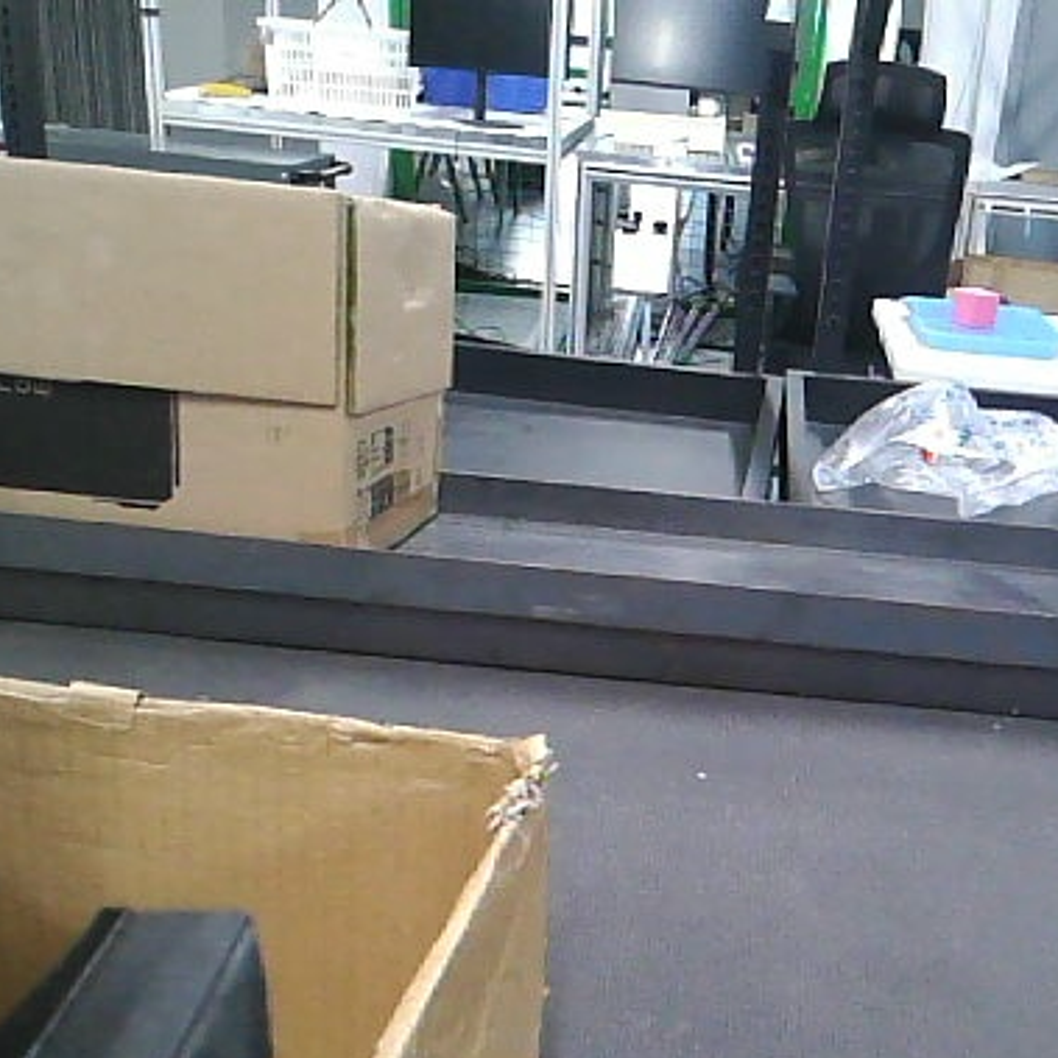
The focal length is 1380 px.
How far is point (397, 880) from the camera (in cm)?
46.3
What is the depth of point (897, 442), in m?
1.592
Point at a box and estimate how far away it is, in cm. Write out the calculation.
Pixel: (73, 341)
Opposite edges: (117, 521), (152, 174)
Size in pixels = sqrt((152 - 117)**2 + (521 - 174)**2) = 349 px
Real size ~ 22.8 cm
Distance from the camera = focal length * real size / size in pixels = 1380 * 22.8 / 349 = 90.2 cm
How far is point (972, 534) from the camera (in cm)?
118.8
